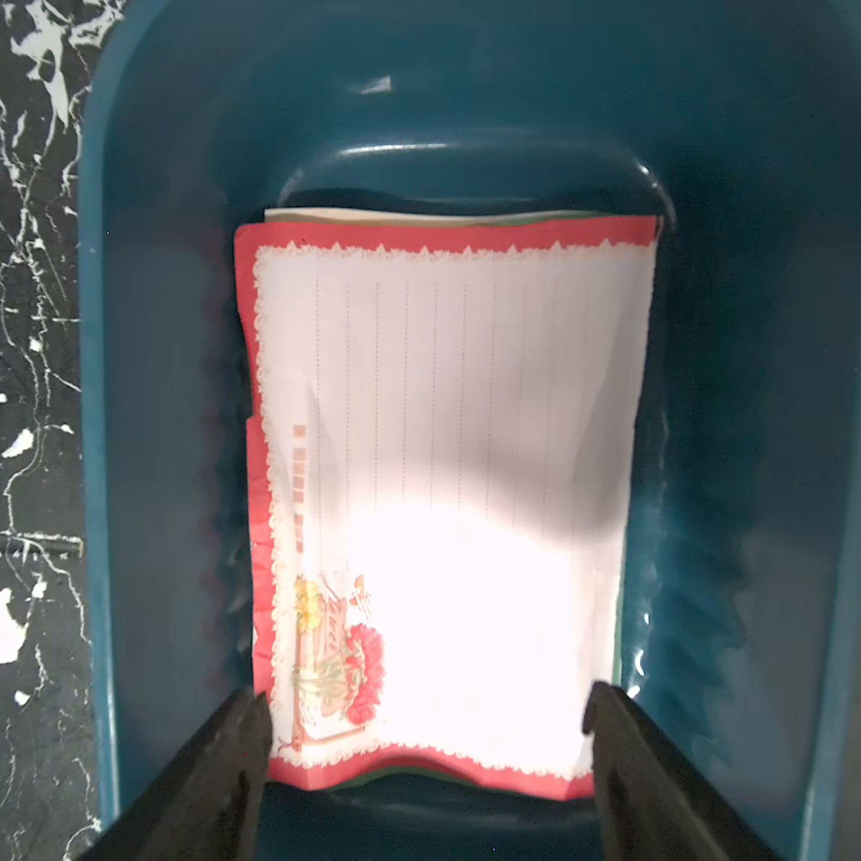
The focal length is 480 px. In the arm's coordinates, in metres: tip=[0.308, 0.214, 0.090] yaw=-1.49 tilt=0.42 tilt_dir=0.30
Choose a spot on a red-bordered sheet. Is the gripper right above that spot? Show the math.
Red-bordered sheet: at (448, 448)
Spot straight below the gripper: (450, 597)
Error right in the picture: about -0.002 m
Error up in the picture: about 0.043 m
Picture right, in the arm's axes = (cos(yaw), sin(yaw)) = (cos(-1.49), sin(-1.49)) = (0.081, -0.997)
Picture up, in the arm's axes = (-sin(yaw), cos(yaw)) = (0.997, 0.081)
Move = error right * picture right + error up * picture up = -0.002 * (0.081, -0.997) + 0.043 * (0.997, 0.081) = (0.043, 0.005) m
Target = tip + move = (0.308, 0.214) + (0.043, 0.005) = (0.351, 0.219) m
Distance to move = sqrt(0.043^2 + 0.005^2) = 0.043 m
Lined up (within 0.02 m)? 0.043 >= 0.02, so no
